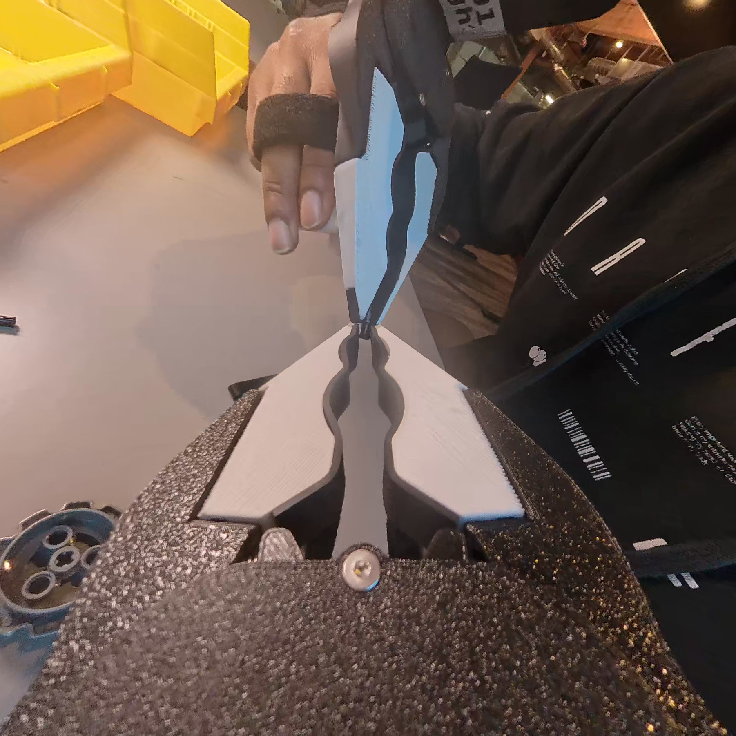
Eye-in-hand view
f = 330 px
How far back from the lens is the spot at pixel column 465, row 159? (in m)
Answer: 0.335 m
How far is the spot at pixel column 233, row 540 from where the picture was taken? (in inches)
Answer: 2.4 in
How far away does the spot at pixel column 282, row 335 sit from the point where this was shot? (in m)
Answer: 0.251 m
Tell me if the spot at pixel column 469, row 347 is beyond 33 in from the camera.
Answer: Nope
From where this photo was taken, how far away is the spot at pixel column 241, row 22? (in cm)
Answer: 43.2 cm
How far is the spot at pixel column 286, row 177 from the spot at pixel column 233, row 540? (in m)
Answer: 0.151 m
